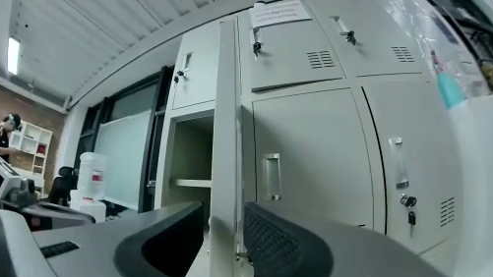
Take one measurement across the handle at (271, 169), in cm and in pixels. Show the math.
True size ≈ 10.6 cm
Edge pixels: (271, 153), (273, 199)
Size in pixels = sqrt((273 - 271)^2 + (199 - 153)^2) = 46 px
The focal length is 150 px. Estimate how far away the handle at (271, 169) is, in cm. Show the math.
Distance from the camera = focal length * true size / size in pixels = 150 * 10.6 / 46 = 34.6 cm
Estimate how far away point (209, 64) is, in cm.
52.4
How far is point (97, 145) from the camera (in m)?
2.25
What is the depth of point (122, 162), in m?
1.79
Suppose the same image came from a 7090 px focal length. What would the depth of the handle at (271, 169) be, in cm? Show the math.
Distance from the camera = focal length * true size / size in pixels = 7090 * 10.6 / 46 = 1633.8 cm
